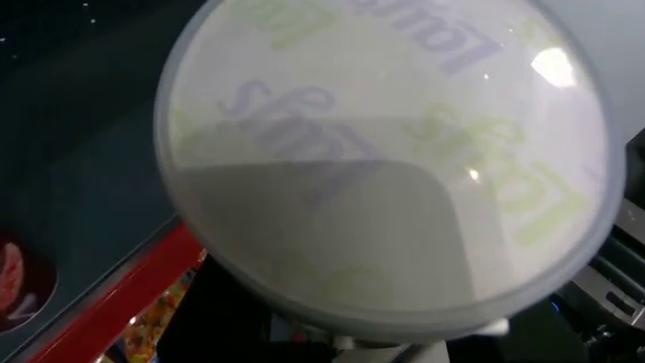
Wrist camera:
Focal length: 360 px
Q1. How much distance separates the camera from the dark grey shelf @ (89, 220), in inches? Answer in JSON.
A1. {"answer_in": 12.7}

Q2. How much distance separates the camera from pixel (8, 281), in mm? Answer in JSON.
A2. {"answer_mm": 243}

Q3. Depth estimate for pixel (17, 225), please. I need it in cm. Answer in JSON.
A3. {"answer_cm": 31.4}

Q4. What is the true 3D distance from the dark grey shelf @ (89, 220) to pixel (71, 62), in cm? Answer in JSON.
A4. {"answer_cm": 22.7}

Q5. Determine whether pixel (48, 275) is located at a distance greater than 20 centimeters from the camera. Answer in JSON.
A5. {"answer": true}

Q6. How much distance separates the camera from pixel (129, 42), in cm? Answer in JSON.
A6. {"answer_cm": 46.1}

